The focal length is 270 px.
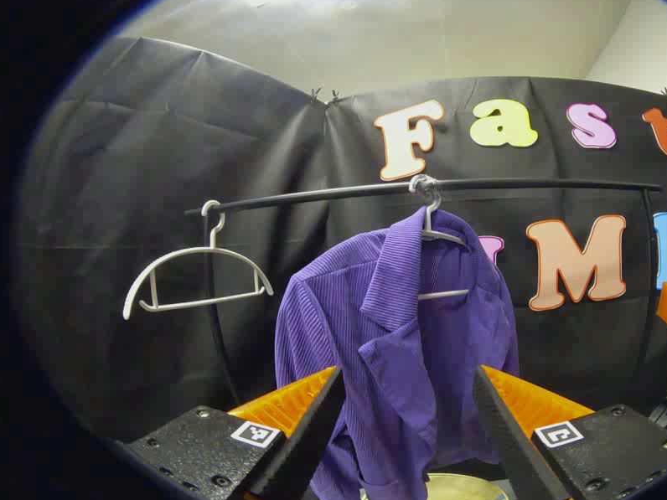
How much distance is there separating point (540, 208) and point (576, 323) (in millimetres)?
397

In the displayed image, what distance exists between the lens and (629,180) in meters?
0.385

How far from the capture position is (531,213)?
0.576 metres

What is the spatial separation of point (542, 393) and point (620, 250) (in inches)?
29.01

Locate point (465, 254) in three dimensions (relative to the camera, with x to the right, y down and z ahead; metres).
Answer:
(0.195, 0.008, 0.363)

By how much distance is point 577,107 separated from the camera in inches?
18.60

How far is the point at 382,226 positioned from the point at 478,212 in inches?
12.35

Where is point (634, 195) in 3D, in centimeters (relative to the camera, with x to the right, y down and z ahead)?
(82.1, -18.2, 36.9)

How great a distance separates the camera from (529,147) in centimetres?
58.8

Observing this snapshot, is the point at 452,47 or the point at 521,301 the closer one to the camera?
the point at 521,301

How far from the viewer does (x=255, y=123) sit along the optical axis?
2.490ft

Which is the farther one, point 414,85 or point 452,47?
point 452,47

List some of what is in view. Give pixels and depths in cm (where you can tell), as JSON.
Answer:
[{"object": "black rail", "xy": [429, 186], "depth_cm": 34.1}, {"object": "white hanger", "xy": [432, 234]}]

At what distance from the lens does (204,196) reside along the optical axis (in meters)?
0.642

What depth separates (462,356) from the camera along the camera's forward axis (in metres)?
0.341

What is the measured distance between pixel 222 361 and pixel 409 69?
1.967 m

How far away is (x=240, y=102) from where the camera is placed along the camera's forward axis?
702 millimetres

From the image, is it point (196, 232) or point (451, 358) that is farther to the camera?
point (196, 232)
